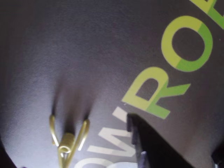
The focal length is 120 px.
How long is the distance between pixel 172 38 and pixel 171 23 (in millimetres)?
12

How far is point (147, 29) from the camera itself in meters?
0.096

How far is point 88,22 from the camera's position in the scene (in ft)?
0.303

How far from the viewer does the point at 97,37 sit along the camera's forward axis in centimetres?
9.7

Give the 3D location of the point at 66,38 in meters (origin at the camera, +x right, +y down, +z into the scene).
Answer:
(-0.028, -0.042, 0.096)

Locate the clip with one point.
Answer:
(67, 142)

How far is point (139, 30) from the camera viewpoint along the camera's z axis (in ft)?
0.316

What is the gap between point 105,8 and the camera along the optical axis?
89 mm

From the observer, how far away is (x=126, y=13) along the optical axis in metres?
0.091

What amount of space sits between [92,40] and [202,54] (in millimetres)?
96

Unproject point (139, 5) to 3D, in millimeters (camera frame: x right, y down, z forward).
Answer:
(28, -64, 89)

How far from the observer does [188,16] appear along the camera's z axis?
0.093 meters

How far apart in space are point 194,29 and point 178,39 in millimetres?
15

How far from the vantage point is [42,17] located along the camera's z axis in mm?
90

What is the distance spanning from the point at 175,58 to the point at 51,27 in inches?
4.15
